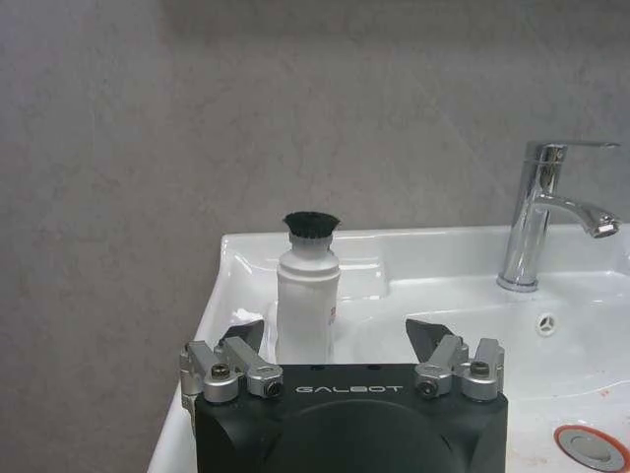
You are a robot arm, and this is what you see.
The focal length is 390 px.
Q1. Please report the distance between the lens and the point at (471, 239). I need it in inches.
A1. I'd say 21.1 inches.

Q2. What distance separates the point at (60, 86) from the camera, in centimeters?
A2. Approximately 44.4 centimeters.

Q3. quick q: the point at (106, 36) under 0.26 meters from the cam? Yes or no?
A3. No

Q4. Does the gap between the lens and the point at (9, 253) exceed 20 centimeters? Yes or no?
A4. Yes

